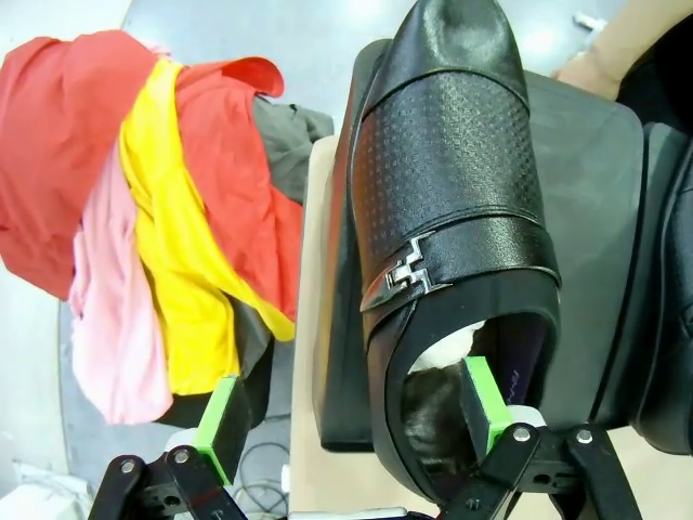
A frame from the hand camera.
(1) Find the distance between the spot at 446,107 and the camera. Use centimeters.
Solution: 15.7 centimeters
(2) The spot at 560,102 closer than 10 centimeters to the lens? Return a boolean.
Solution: false
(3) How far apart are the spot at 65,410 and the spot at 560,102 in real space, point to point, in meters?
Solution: 1.597 meters
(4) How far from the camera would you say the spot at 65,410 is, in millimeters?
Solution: 1102 millimeters
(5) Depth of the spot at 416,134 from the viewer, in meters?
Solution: 0.160 meters
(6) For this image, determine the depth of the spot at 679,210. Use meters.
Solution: 0.216 meters
